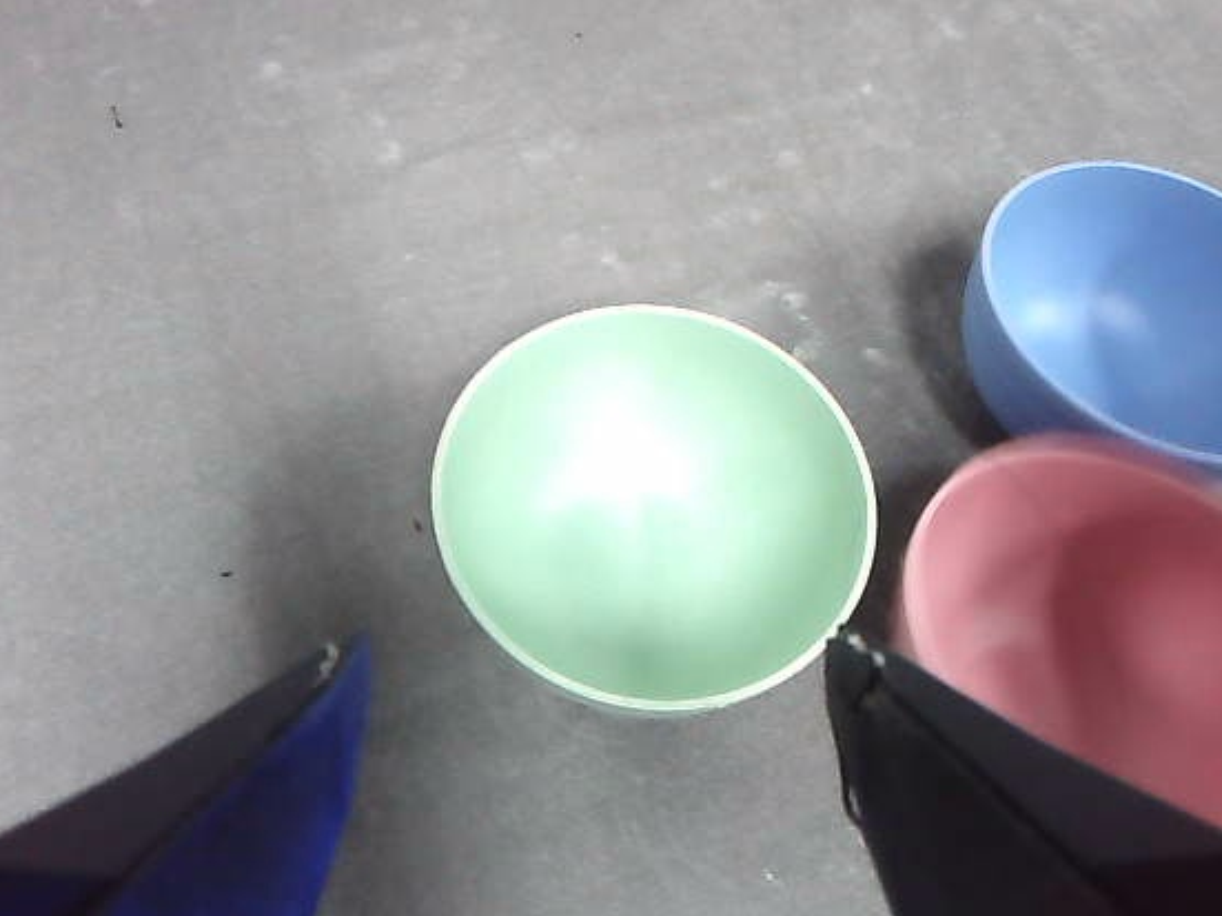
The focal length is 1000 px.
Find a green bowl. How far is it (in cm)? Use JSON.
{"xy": [655, 489], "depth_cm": 41.7}
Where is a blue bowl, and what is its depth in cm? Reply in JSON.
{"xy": [1127, 302], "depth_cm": 46.6}
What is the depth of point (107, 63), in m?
0.52
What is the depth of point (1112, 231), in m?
0.46
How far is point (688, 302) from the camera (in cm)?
47.7
